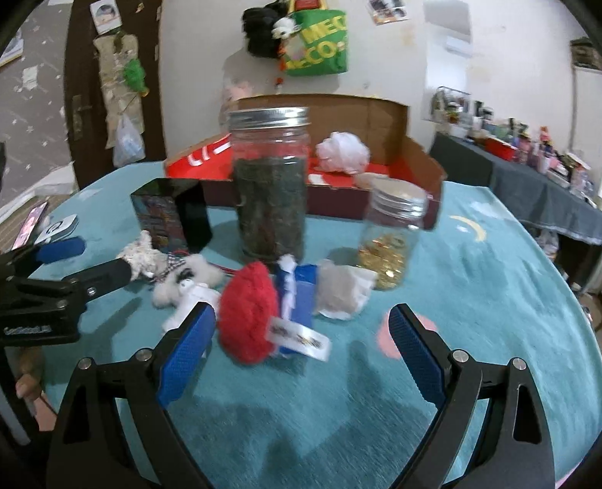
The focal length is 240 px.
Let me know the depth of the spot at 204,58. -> 1076 millimeters
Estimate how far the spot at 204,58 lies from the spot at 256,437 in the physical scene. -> 1740 millimeters
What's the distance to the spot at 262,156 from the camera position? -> 142 millimeters
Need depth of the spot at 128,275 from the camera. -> 127 millimeters
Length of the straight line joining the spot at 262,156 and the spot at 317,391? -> 145 millimeters
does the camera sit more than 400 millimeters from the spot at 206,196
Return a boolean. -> false
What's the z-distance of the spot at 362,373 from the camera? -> 120 millimeters
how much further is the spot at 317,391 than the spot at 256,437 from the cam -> 24 millimeters
